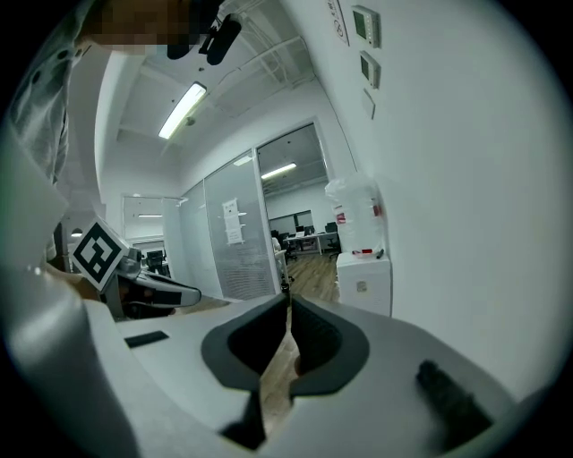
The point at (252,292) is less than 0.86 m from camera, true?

no

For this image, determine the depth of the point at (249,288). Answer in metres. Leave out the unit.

1.93

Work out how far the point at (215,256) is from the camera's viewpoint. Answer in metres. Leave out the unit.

2.22

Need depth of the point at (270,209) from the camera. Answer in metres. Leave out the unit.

4.95

